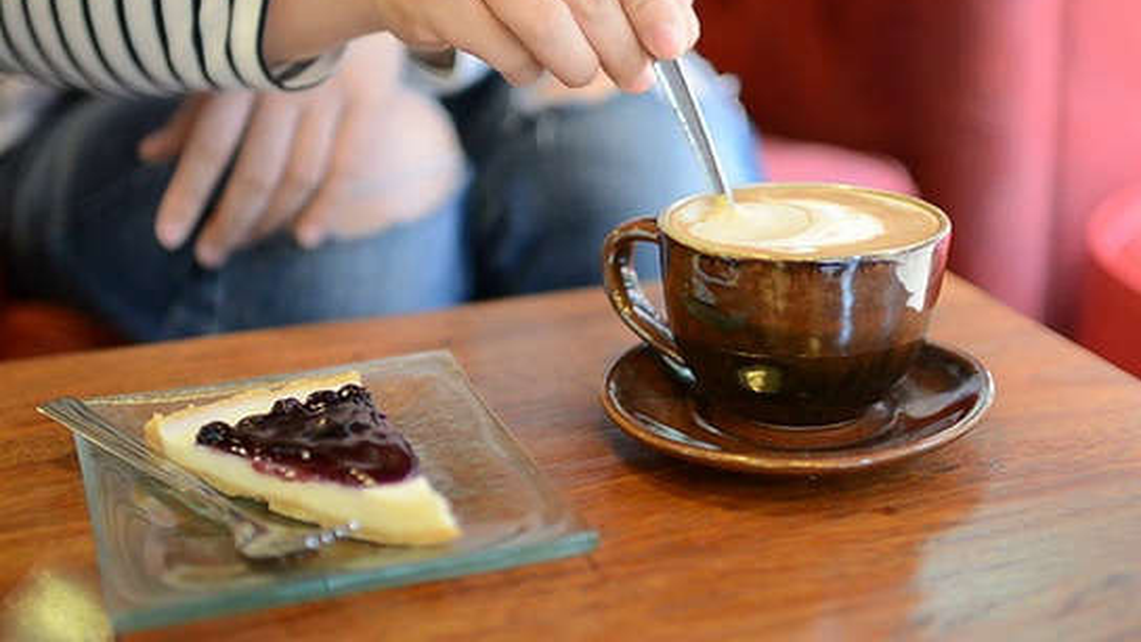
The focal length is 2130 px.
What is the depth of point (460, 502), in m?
0.754
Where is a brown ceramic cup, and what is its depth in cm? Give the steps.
Location: (787, 296)
Opposite edges: (611, 301), (938, 292)
Size in pixels = sqrt((938 - 611)^2 + (301 - 292)^2) = 327 px
Physical size: about 12.4 cm
Depth = focal length * physical size / size in pixels = 2130 * 12.4 / 327 = 80.8 cm
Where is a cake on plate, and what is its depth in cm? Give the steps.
Location: (313, 460)
Opposite edges: (158, 414), (447, 502)
Size in pixels = sqrt((447 - 158)^2 + (502 - 414)^2) = 302 px
Physical size: about 10.7 cm
Depth = focal length * physical size / size in pixels = 2130 * 10.7 / 302 = 75.5 cm
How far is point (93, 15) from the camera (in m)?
1.055
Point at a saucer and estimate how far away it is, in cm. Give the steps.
Location: (884, 443)
Opposite edges: (611, 418), (984, 414)
Size in pixels = sqrt((984 - 611)^2 + (418 - 414)^2) = 373 px
Physical size: about 14.5 cm
Depth = focal length * physical size / size in pixels = 2130 * 14.5 / 373 = 82.8 cm
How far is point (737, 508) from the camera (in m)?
0.777
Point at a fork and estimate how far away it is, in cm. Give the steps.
Location: (194, 487)
Opposite edges: (42, 403), (311, 550)
Size in pixels = sqrt((311 - 42)^2 + (550 - 403)^2) = 307 px
Physical size: about 10.9 cm
Depth = focal length * physical size / size in pixels = 2130 * 10.9 / 307 = 75.6 cm
